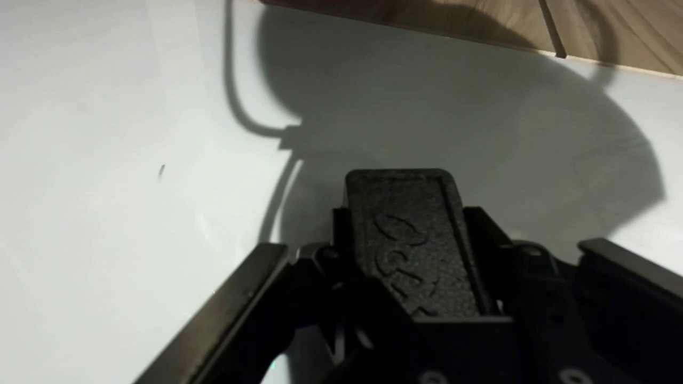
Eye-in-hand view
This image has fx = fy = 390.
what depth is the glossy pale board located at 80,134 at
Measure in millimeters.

245 millimeters

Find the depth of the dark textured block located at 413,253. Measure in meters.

0.145 meters

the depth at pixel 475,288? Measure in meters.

0.138 meters

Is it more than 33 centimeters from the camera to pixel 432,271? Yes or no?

no

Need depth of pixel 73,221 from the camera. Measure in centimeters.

20.4 centimeters

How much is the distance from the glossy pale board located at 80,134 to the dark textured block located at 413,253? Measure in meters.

0.223 meters

